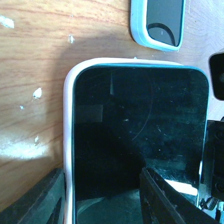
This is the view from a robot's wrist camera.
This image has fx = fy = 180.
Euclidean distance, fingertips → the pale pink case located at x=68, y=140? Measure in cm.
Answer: 2.8 cm
